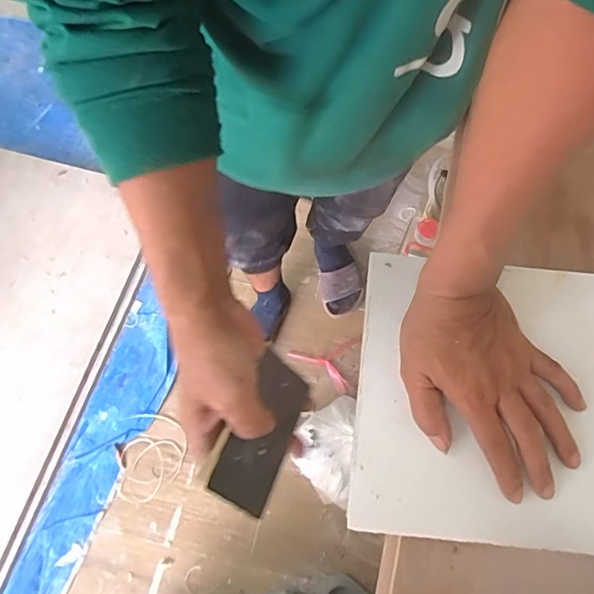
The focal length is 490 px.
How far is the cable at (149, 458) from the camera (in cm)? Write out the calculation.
Edge pixels: (145, 414), (145, 504)
True size ≈ 19.8 cm
Size in the image = 504 - 414 = 90 px
Distance = focal length × true size / size in the image = 490 × 19.8 / 90 = 107.8 cm
